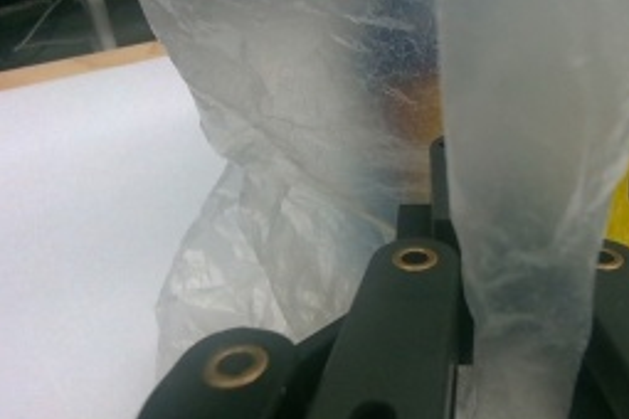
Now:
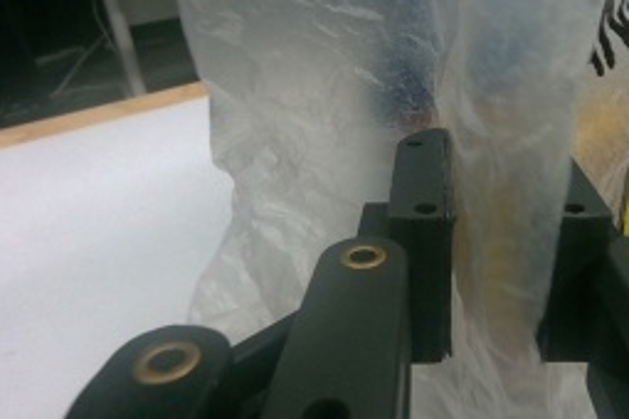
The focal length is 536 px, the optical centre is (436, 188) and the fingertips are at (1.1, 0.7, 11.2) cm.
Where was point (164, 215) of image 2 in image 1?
[127, 179]
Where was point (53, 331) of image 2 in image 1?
[5, 303]
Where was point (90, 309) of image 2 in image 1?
[48, 278]
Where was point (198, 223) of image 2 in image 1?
[163, 185]
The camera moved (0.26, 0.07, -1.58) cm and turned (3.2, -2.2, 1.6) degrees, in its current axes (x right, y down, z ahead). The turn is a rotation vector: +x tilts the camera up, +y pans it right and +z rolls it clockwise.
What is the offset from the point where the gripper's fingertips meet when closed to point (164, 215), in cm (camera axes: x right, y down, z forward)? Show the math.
Match in image 1: (127, 179)
Lens distortion: small
With the camera's turn undone = (127, 179) rotated by (-3.2, 2.2, -1.6) degrees = (154, 217)
Parallax in x = 154 − 164 = -10 px
Pixels from centre = 154 − 436 = -282 px
Depth = (focal length × move right − pixels from centre × move ahead) / parallax = (536 × 0.26 − (-282) × (-1.58)) / (-10) = (139.36 − 445.56) / (-10) = -306.2 / (-10) = 30.6 cm
Right of the camera = (x − centre x) × depth / focal length = (164 − 436) × 30.6 / 536 = -15.5 cm
Down from the camera = (y − centre y) × depth / focal length = (215 − 188) × 30.6 / 536 = 1.5 cm
From the fingertips = (right, down, depth) − fingertips = (-15.5, 1.5, 30.6) − (1.1, 0.7, 11.2) = (-16.6, 0.8, 19.4) cm
Between the fingers? no
